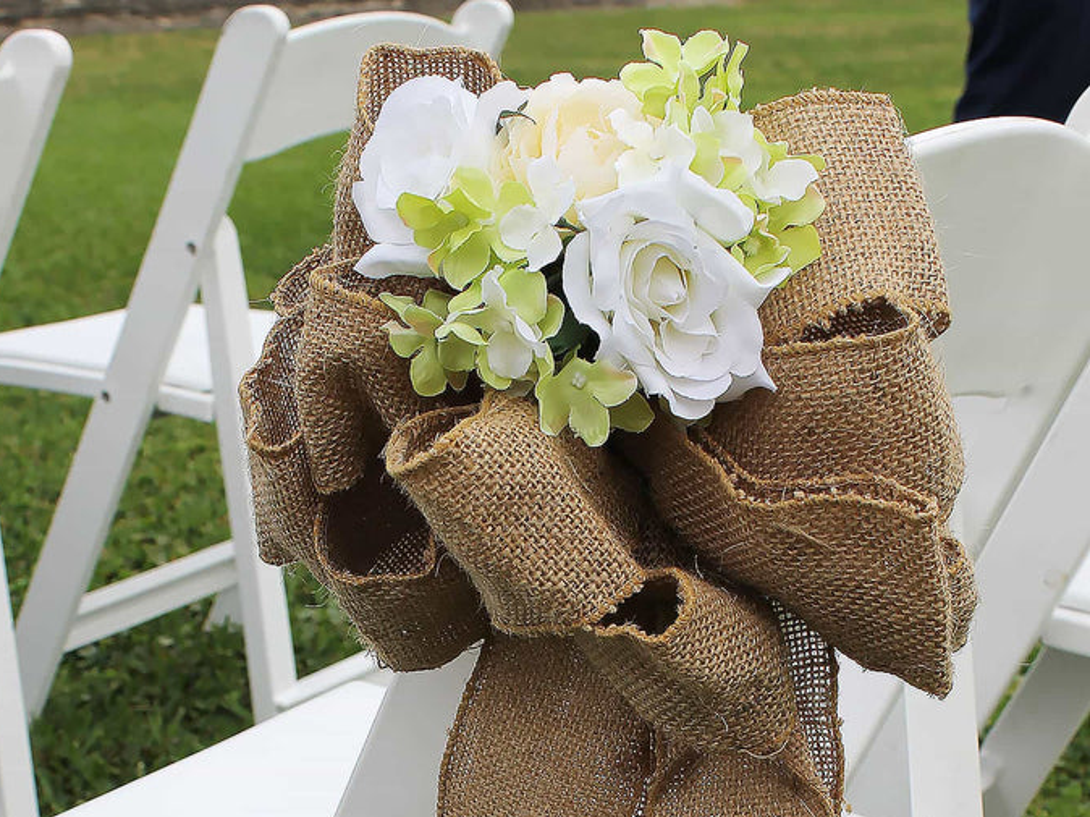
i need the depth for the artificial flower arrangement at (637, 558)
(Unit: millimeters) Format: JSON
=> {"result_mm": 1066}
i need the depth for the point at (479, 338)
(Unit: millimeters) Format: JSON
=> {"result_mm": 997}
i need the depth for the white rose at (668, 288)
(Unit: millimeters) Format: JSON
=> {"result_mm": 996}
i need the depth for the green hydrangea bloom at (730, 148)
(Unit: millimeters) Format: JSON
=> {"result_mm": 1014}
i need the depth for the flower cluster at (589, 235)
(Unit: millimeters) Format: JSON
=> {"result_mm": 994}
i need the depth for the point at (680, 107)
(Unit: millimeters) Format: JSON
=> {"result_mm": 1014}
